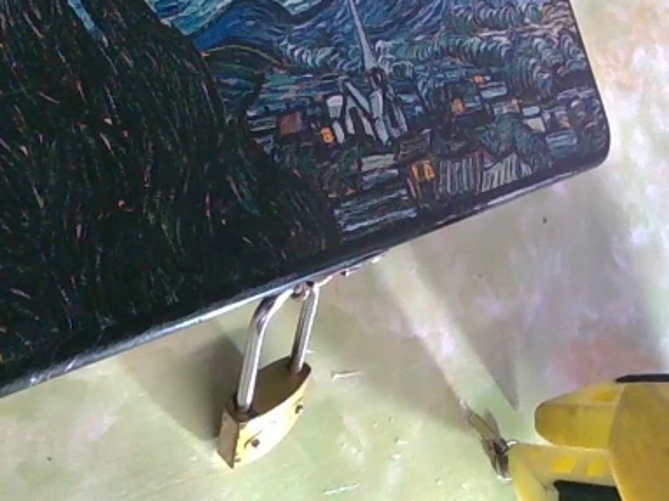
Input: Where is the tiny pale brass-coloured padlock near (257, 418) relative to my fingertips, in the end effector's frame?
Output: left: 3 mm; down: 87 mm; forward: 66 mm
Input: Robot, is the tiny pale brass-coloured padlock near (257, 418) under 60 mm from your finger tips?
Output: no
